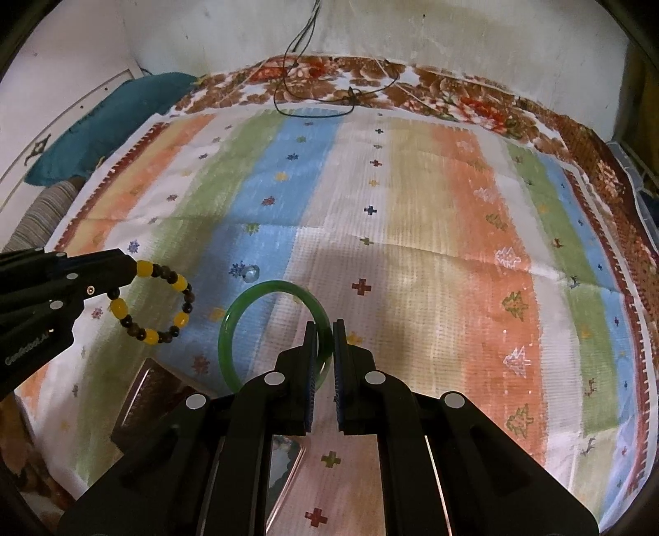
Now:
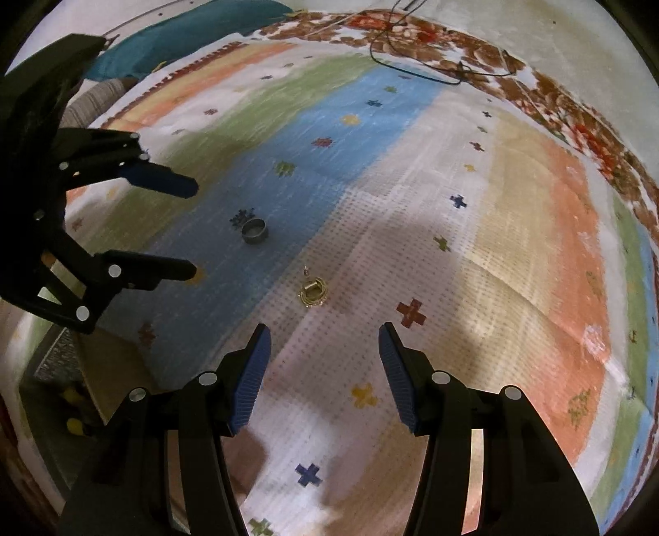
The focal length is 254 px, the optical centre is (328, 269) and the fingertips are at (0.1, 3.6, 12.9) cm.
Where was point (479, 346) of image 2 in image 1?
[410, 289]
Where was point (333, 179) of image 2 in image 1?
[286, 226]
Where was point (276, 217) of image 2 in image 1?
[260, 261]
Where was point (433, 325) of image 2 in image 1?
[377, 289]
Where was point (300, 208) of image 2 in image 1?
[273, 250]
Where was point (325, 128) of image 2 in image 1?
[266, 189]
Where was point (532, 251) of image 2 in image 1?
[432, 220]
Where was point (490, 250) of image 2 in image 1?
[400, 232]
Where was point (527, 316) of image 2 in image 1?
[439, 262]
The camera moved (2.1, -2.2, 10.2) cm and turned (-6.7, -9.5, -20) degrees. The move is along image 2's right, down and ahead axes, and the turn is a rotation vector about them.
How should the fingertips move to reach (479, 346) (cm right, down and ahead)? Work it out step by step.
Same point in image 1: (410, 289)
Lens distortion: too large to triangulate
Estimated depth ~ 13.9 cm
Right of the camera ~ 9.8 cm
Down from the camera ~ 5.0 cm
Offset = (right, down, depth) - fingertips = (9.8, 5.0, 13.9) - (0.1, 3.6, 12.9) = (9.7, 1.4, 1.0) cm
Between the fingers? no
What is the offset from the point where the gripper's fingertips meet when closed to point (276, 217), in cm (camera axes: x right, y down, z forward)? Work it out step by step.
Same point in image 1: (260, 261)
Lens distortion: small
With the camera's turn undone = (260, 261) rotated by (6.7, 9.5, 20) degrees = (314, 217)
Disparity in x = 314 - 276 = 38 px
Pixels from centre = 314 - 328 = -14 px
Depth = (focal length * move right - pixels from centre * move ahead) / disparity = (254 * 2.1 - (-14) * 10.2) / 38 = (533.4 - (-142.8)) / 38 = 676.2 / 38 = 17.8 cm
Right of the camera = (x - centre x) * depth / focal length = (276 - 328) * 17.8 / 254 = -3.6 cm
Down from the camera = (y - centre y) * depth / focal length = (217 - 269) * 17.8 / 254 = -3.6 cm
Offset = (right, down, depth) - fingertips = (-3.6, -3.6, 17.8) - (0.1, 3.6, 12.9) = (-3.7, -7.2, 4.9) cm
Between the fingers? no
